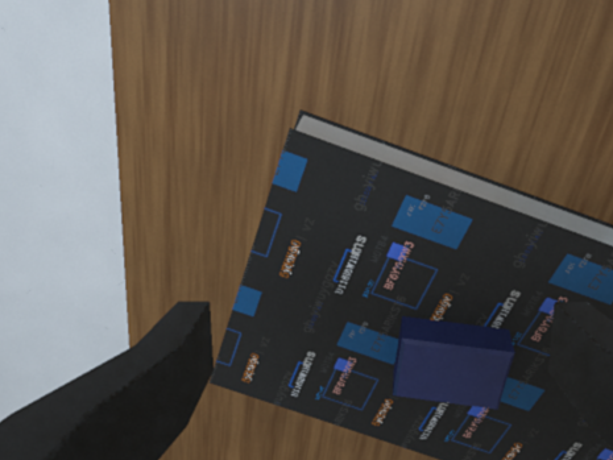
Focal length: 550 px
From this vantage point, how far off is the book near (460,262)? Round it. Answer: About 9in.
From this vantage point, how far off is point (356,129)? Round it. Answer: About 9in.
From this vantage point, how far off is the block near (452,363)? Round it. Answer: About 9in.
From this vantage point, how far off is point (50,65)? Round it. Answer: About 9in.
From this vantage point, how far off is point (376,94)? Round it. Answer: About 8in.
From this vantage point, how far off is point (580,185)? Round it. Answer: About 9in.
